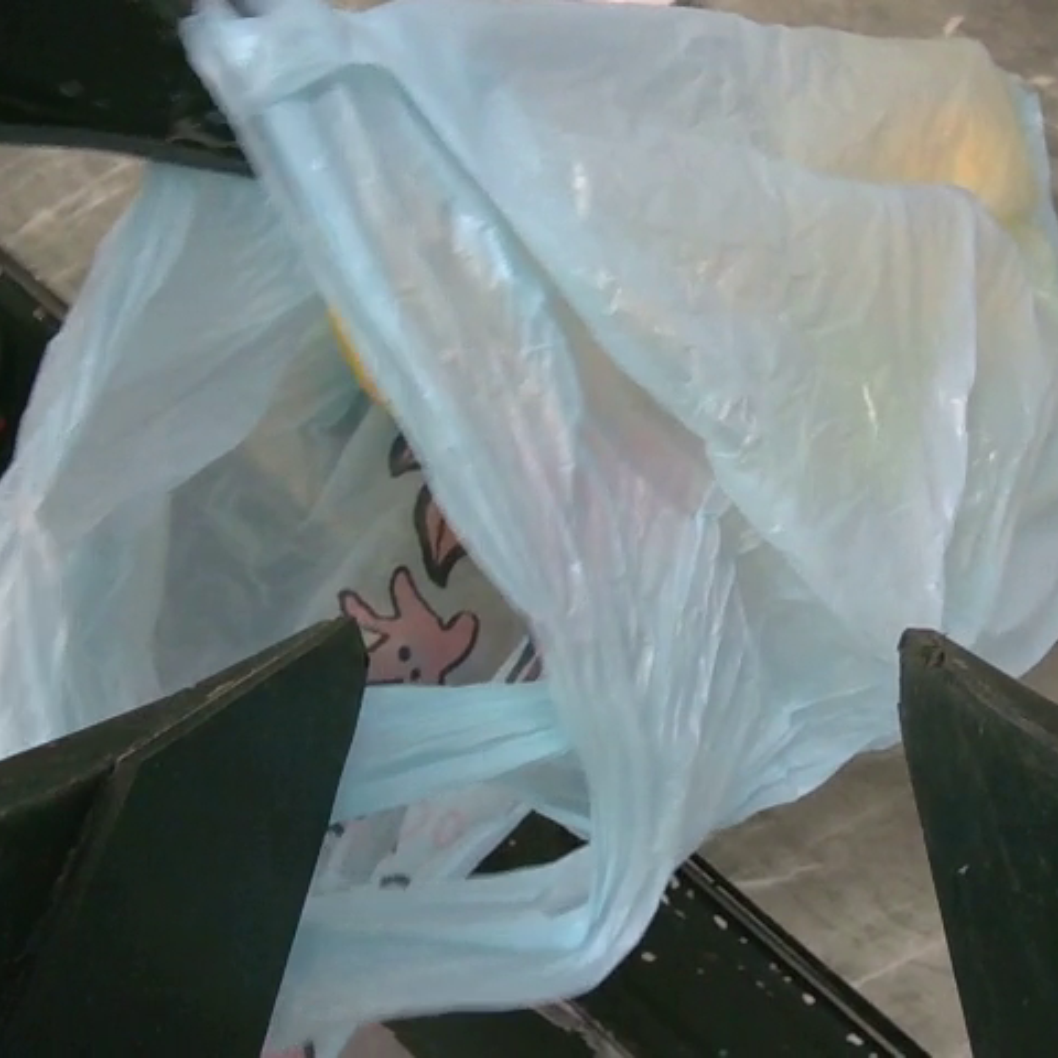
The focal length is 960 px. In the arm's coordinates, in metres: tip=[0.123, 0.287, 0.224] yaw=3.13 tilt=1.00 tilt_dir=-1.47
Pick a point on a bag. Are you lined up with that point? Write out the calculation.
Bag: at (715, 347)
Going straight down, the gripper lands at: (621, 644)
Offset right in the image ≈ 0.015 m
Offset up in the image ≈ 0.046 m
Image right, in the arm's axes = (cos(yaw), sin(yaw)) = (cos(3.13), sin(3.13)) = (-1.000, 0.012)
Image up, in the arm's axes = (-sin(yaw), cos(yaw)) = (-0.012, -1.000)
Move = offset right · image right + offset up · image up = 0.015 · (-1.000, 0.012) + 0.046 · (-0.012, -1.000) = (-0.016, -0.046) m
Target = tip + move = (0.123, 0.287) + (-0.016, -0.046) = (0.107, 0.241) m
Distance to move = √((-0.016)² + (-0.046)²) = 0.049 m
Lined up (within 0.02 m)? 0.049 ≥ 0.02, so no
